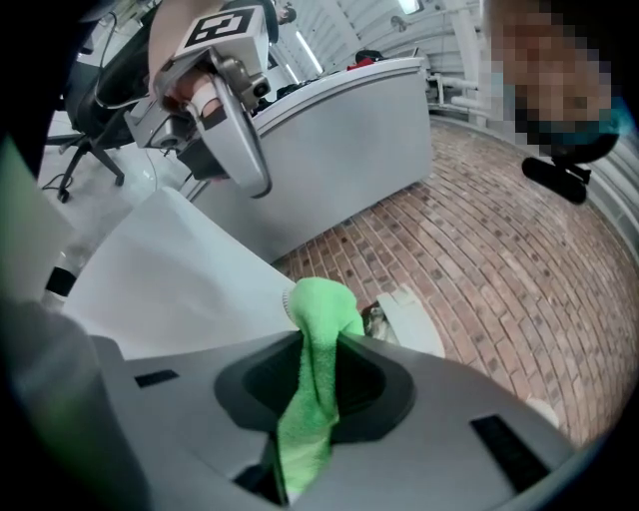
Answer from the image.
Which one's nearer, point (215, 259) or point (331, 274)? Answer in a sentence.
Looking at point (215, 259) and point (331, 274), the camera sits closer to point (215, 259).

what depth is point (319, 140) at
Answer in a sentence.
By my estimate, point (319, 140) is 44.1 centimeters from the camera.

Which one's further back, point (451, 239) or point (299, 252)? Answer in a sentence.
For point (451, 239) versus point (299, 252), the deeper object is point (299, 252).

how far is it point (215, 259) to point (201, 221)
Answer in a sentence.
The distance of point (215, 259) from point (201, 221) is about 6.6 centimeters.

